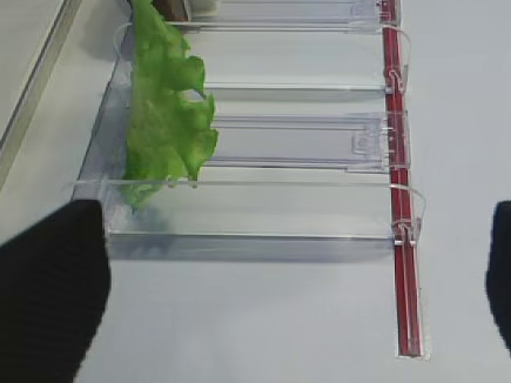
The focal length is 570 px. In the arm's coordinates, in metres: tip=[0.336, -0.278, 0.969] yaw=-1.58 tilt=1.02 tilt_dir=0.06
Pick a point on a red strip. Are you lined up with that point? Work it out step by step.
Red strip: at (405, 250)
Going straight down, the gripper lands: below the image
Gap right in the image ≈ 0.039 m
Gap up in the image ≈ 0.076 m
Image right, in the arm's axes = (cos(yaw), sin(yaw)) = (cos(-1.58), sin(-1.58)) = (-0.009, -1.000)
Image up, in the arm's axes = (-sin(yaw), cos(yaw)) = (1.000, -0.009)
Move = gap right × image right + gap up × image up = 0.039 × (-0.009, -1.000) + 0.076 × (1.000, -0.009) = (0.076, -0.040) m
Goal = tip + move = (0.336, -0.278) + (0.076, -0.040) = (0.412, -0.318) m
Distance to move = √(0.076² + (-0.040)²) = 0.086 m
Lined up (within 0.02 m)? 0.086 ≥ 0.02, so no
